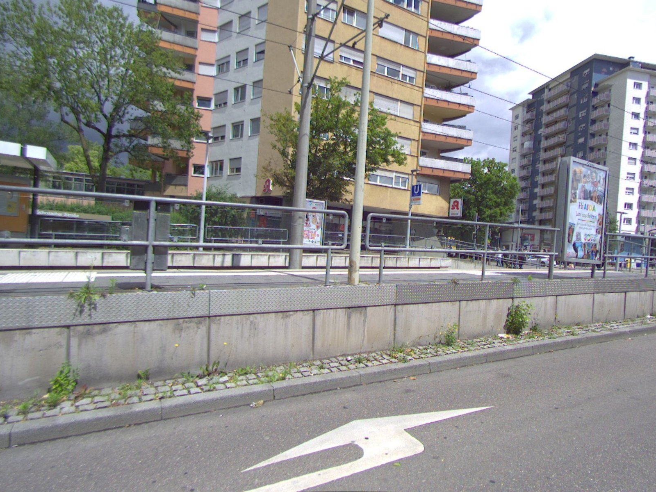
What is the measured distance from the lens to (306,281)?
5060 mm

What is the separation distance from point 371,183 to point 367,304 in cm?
2702

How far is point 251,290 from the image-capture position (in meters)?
4.40

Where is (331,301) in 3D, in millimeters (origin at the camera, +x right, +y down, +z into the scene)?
(53, 650, 4876)

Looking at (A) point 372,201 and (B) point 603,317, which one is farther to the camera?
(A) point 372,201

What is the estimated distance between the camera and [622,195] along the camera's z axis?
74218 mm

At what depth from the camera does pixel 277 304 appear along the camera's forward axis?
180 inches

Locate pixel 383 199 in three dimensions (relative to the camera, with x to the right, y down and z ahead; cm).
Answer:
(441, -356, 3200)

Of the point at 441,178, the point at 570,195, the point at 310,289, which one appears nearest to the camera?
the point at 310,289

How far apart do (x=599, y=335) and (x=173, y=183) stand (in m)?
34.4

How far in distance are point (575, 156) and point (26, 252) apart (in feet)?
42.4

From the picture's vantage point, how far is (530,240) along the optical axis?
6963 cm

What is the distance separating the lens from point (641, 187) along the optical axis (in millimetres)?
75427

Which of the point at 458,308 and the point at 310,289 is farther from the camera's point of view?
the point at 458,308

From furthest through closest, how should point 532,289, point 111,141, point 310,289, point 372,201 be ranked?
point 372,201 → point 111,141 → point 532,289 → point 310,289

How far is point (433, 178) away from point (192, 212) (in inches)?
795

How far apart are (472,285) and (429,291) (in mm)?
785

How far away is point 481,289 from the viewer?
20.2 feet

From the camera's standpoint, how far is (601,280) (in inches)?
305

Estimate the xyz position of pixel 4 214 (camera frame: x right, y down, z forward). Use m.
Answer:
(-9.35, -0.88, 12.23)

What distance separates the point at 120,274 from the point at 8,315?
5.09 ft

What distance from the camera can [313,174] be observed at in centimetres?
2442

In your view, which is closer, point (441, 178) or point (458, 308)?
point (458, 308)
